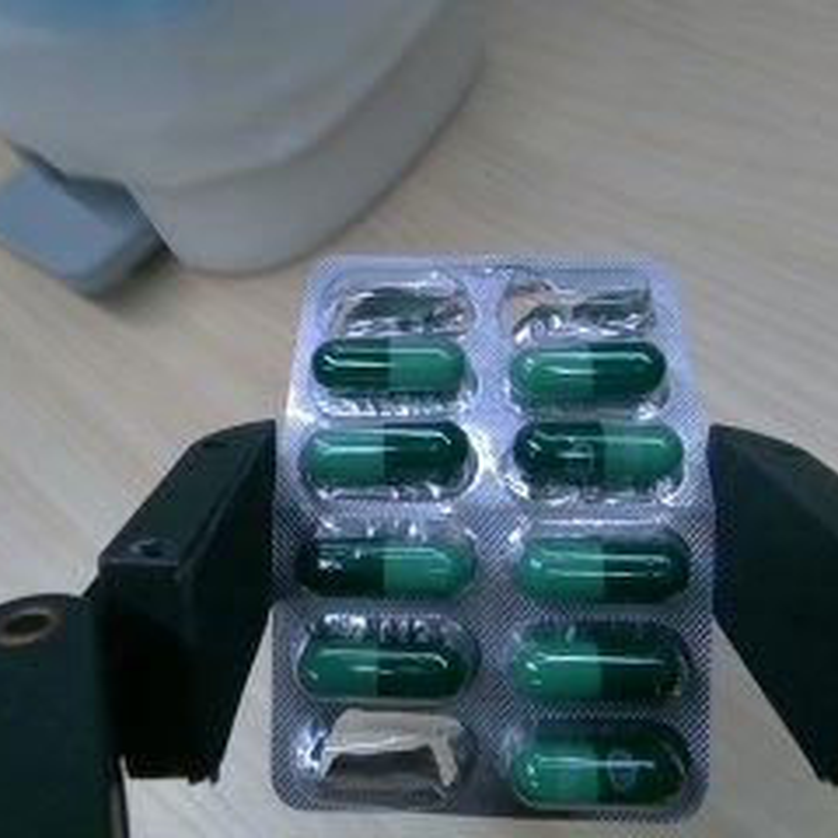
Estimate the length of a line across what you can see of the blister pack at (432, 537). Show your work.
True size ~ 4.9 cm
Opposite edges: (277, 537), (710, 537)
Apparent size = 710 - 277 = 433 px
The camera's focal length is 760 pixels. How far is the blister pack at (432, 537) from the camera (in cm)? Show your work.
Distance = focal length * true size / apparent size = 760 * 4.9 / 433 = 8.6 cm
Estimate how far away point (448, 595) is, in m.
0.082
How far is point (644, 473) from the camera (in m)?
0.085
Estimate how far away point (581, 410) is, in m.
0.090
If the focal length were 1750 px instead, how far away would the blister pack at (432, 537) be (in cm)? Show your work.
Distance = focal length * true size / apparent size = 1750 * 4.9 / 433 = 19.8 cm
